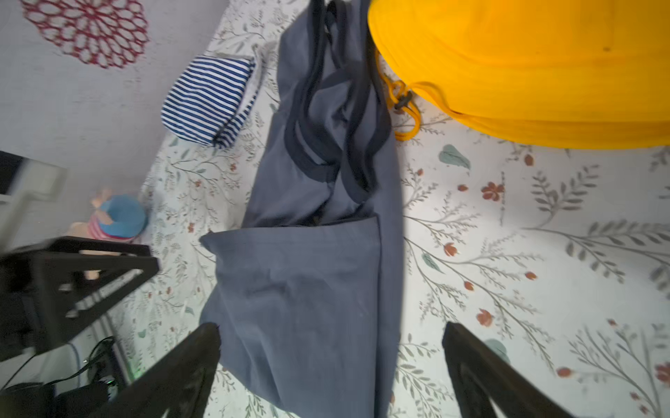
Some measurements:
Now find how far the spot at [558, 288] is from the spot at [198, 157].
[1] 529 mm
[2] 263 mm
Answer: 1
Is the spot at [198, 157] at a shallower depth than the spot at [422, 393]?
[1] No
[2] Yes
Answer: 1
the depth at the spot at [558, 288]?
[1] 775 mm
[2] 369 mm
[3] 1629 mm
[4] 176 mm
Answer: 4
I want to know how far the spot at [478, 376] is from the camera.
[1] 43 mm
[2] 74 mm
[3] 15 mm
[4] 25 mm
Answer: 2
Camera distance of the spot at [448, 186]?
[1] 113 mm
[2] 229 mm
[3] 161 mm
Answer: 2
